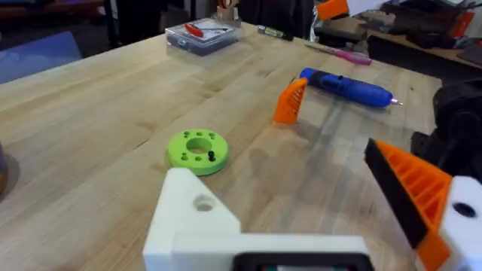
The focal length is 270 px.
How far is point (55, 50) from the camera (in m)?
1.431
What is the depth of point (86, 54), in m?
2.650
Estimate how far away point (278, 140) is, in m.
0.477
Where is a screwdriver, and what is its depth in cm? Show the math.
Position in the image: (369, 94)
Endpoints: (300, 75), (402, 104)
Span in pixels = √((402 - 300)² + (104 - 75)²) = 106 px
True span ≈ 24.9 cm
Depth = focal length × true span / span in pixels = 270 × 24.9 / 106 = 63.4 cm
